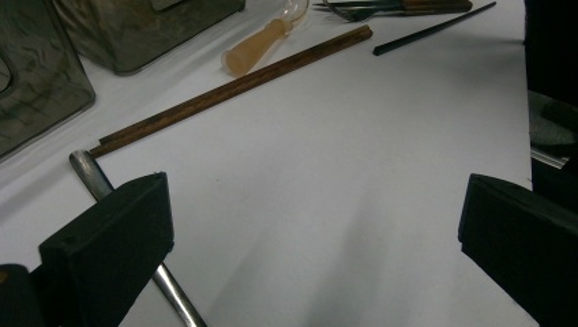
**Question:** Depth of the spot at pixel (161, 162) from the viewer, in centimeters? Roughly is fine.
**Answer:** Around 16 cm.

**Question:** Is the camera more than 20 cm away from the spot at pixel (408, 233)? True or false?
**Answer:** False

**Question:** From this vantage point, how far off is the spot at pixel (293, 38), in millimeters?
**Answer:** About 259 mm from the camera.

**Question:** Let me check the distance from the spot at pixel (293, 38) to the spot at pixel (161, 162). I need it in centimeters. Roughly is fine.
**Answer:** The distance is about 16 cm.

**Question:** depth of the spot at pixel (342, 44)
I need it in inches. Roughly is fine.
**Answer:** Depth: 10 in.

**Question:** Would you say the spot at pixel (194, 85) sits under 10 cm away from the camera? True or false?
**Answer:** False

